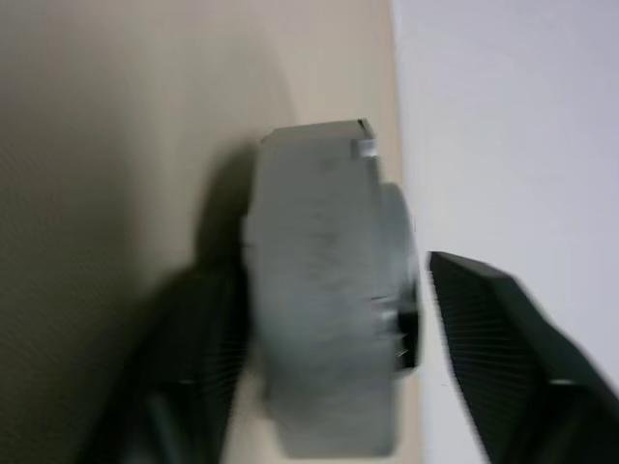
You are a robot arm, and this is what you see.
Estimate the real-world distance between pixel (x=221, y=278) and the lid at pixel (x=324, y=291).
roughly 2.2 centimetres
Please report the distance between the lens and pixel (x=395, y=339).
roughly 7.5 centimetres
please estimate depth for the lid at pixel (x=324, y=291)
roughly 7.4 centimetres
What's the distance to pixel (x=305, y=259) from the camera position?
roughly 7.5 centimetres
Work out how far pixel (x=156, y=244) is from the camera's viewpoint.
roughly 7.5 centimetres
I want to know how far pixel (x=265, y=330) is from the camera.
roughly 7.7 centimetres
